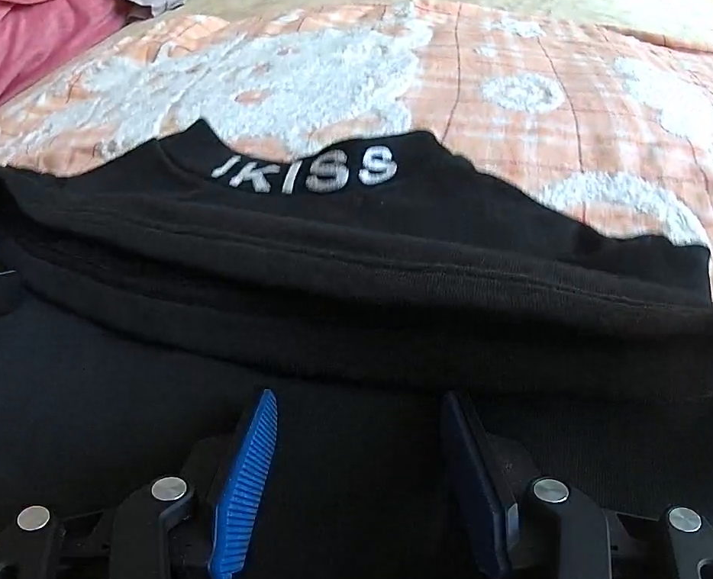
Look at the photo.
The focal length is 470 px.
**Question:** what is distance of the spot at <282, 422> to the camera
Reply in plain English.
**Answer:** In this image, the depth of the spot at <282, 422> is roughly 13.3 centimetres.

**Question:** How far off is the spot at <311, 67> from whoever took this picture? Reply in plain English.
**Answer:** Measured from the camera, the spot at <311, 67> is 34.3 centimetres away.

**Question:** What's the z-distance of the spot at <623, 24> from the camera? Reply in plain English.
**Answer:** Looking through the camera, the spot at <623, 24> is about 42.2 centimetres away.

